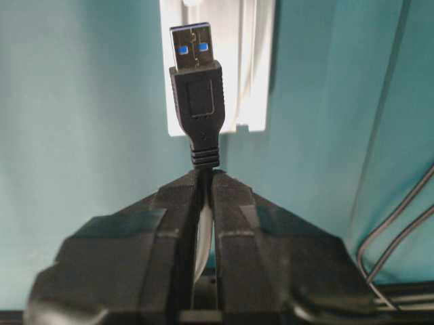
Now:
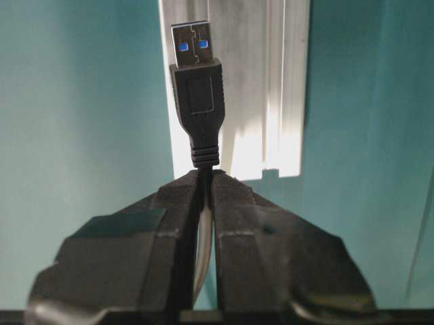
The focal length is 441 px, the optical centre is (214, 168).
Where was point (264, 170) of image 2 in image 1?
[237, 126]
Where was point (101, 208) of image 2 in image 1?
[107, 152]
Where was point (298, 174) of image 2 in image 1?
[263, 129]
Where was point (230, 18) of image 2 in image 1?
[212, 9]
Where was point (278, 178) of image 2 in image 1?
[248, 132]
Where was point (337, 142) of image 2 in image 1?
[296, 104]
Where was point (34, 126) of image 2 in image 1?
[55, 86]
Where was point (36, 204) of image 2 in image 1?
[56, 148]
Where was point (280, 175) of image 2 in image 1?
[249, 130]
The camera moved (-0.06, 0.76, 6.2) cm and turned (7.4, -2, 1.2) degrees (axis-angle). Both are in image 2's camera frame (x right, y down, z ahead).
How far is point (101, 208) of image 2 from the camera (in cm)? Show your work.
Same point in image 1: (107, 152)
Lens distortion: small
Without the rotation = (107, 152) rotated by (-7.4, 2, -1.2) degrees = (123, 211)
Parallax in x = 123 − 101 = 22 px
Pixels from centre = 123 − 214 = -91 px
Depth = (focal length × move right − pixels from centre × move ahead) ÷ parallax = (441 × (-0.06) − (-91) × 6.2) ÷ 22 = (-26.46 − (-564.2)) ÷ 22 = 537.74 ÷ 22 = 24.4 cm
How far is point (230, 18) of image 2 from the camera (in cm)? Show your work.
Same point in image 1: (212, 9)
Lens distortion: small
Without the rotation = (212, 9) rotated by (-7.4, 2, -1.2) degrees = (225, 71)
Parallax in y = 71 − 18 = 53 px
Pixels from centre = 71 − 168 = -97 px
Depth = (focal length × move down − pixels from centre × move ahead) ÷ parallax = (441 × 0.76 − (-97) × 6.2) ÷ 53 = (335.16 − (-601.4)) ÷ 53 = 936.56 ÷ 53 = 17.7 cm
